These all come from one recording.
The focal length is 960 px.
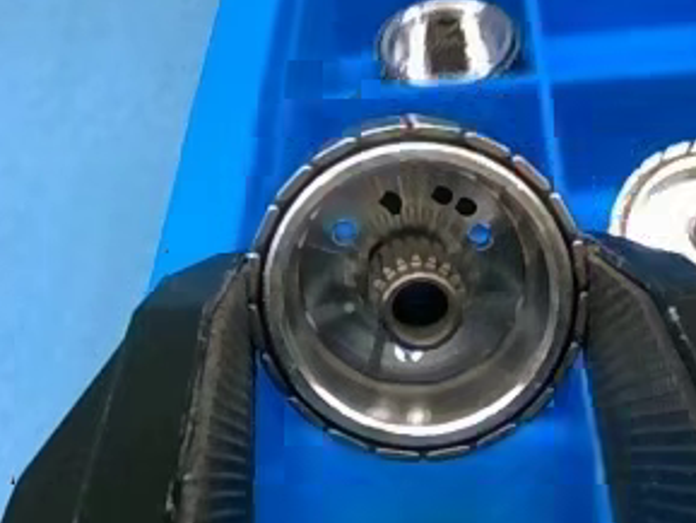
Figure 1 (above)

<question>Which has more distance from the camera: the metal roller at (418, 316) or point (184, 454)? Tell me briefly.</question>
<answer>The metal roller at (418, 316) is more distant.</answer>
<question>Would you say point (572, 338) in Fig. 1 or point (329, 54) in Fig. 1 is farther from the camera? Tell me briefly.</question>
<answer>That would be point (329, 54) in Fig. 1.</answer>
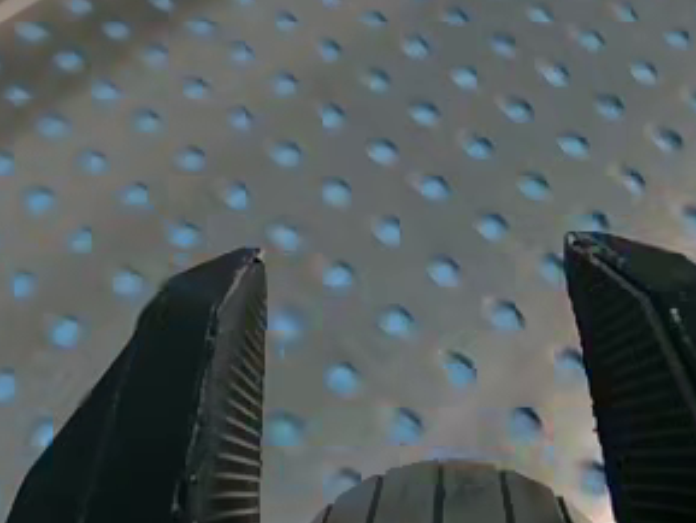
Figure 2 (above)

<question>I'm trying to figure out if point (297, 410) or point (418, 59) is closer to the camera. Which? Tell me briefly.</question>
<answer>Point (297, 410).</answer>
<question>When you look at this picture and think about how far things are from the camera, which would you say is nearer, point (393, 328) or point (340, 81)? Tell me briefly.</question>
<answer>Point (393, 328) is in front.</answer>
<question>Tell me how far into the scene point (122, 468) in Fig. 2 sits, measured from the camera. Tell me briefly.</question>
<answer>Depth: 2.7 inches.</answer>
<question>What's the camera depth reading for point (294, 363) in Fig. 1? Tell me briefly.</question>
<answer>4.3 inches, roughly.</answer>
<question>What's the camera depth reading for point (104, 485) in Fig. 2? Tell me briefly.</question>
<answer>2.7 inches or so.</answer>
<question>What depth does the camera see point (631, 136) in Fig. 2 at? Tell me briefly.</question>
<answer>The camera is 8.8 inches from point (631, 136) in Fig. 2.</answer>
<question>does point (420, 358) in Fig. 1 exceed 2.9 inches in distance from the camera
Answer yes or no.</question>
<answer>yes</answer>
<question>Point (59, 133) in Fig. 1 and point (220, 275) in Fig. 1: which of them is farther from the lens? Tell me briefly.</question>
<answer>Point (59, 133) in Fig. 1 is further.</answer>
